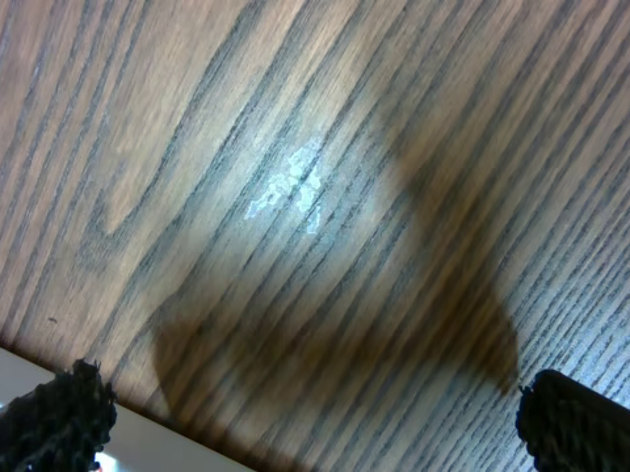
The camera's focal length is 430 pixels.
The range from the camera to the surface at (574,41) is 3.5 inches.
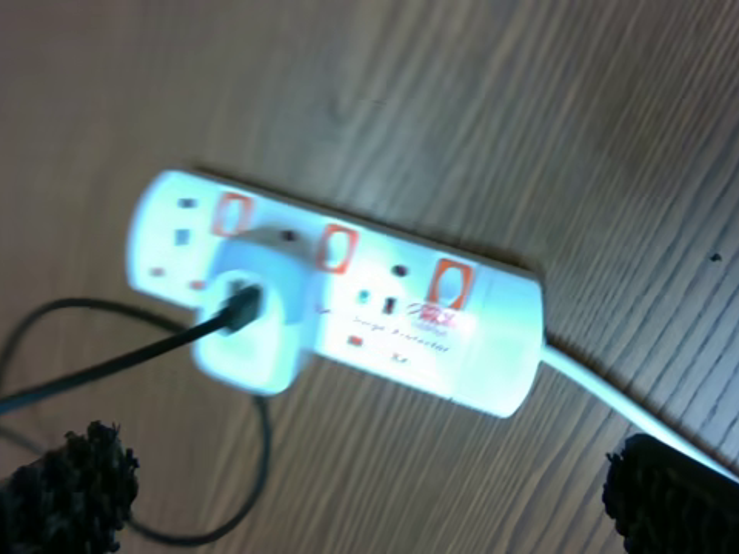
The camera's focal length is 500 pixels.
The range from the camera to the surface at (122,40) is 10.1 inches.
